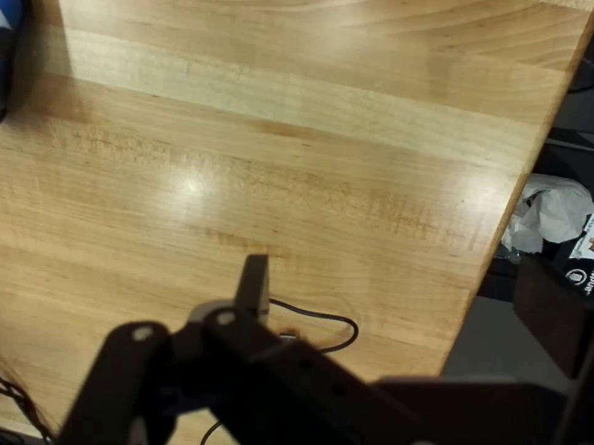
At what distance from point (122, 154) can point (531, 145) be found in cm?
23.2

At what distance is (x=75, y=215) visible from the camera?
0.31 metres

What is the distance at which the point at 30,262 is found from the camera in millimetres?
338

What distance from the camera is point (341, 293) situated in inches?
11.61

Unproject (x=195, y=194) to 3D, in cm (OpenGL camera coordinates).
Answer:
(-6.3, 1.7, -28.2)

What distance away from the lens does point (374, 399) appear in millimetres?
79

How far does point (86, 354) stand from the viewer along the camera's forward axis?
37.4 cm

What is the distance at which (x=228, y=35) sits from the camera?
0.23 meters

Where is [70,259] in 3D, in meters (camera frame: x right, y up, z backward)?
(-0.161, -0.027, -0.329)

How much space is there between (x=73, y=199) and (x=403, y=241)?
0.701 ft

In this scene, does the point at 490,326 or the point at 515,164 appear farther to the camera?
the point at 490,326

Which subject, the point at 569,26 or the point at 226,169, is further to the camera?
the point at 226,169

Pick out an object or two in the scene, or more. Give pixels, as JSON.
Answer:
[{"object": "black cable", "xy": [348, 321]}]

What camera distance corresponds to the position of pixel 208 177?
0.28 m

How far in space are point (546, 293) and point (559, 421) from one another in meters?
0.07

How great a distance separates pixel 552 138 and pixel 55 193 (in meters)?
0.67

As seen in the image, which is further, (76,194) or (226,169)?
(76,194)

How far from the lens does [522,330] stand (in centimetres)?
93.2
